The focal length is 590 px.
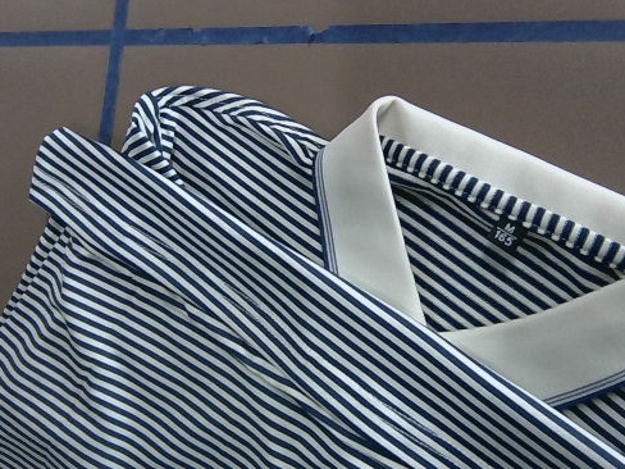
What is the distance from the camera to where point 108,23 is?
366 mm

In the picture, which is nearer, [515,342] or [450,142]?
[515,342]

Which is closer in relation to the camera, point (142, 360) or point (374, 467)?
point (374, 467)

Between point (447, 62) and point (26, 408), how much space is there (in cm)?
29.4

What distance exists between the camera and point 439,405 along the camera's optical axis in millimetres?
249

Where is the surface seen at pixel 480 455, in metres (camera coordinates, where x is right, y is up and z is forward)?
(0.071, -0.093, 0.244)

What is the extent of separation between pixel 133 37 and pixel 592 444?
32.2 cm

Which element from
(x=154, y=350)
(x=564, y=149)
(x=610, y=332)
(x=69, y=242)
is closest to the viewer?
(x=610, y=332)

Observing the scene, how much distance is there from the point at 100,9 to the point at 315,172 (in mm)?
182

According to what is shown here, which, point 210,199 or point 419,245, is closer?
point 419,245

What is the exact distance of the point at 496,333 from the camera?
0.255 meters

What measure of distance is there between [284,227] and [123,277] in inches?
3.61

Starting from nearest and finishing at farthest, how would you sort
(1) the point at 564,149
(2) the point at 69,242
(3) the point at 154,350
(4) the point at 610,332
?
(4) the point at 610,332
(1) the point at 564,149
(3) the point at 154,350
(2) the point at 69,242

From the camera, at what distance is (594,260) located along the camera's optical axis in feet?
0.817

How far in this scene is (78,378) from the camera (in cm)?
32.9

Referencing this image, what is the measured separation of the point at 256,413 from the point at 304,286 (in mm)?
67

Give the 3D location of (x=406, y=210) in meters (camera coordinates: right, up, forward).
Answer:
(0.045, 0.011, 0.283)

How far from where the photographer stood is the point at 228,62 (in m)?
0.332

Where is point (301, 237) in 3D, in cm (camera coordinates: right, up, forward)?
(-0.5, -0.2, 29.6)

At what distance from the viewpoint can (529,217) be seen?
25.9cm

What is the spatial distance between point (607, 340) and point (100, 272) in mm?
252

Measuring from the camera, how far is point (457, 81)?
286mm

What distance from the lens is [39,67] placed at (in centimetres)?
38.4
